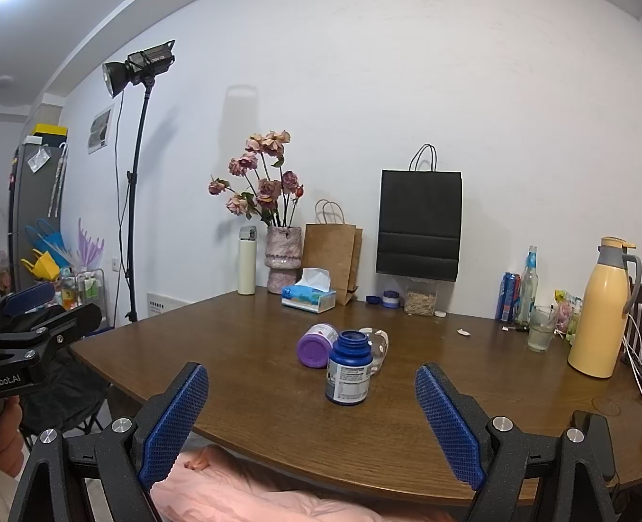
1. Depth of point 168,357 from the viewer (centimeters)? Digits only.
46
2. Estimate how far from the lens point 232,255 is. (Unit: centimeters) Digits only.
122
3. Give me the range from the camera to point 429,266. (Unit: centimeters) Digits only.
82
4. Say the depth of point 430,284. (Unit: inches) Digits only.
35
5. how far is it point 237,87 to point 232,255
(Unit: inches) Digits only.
31
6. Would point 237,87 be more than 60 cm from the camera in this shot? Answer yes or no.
yes
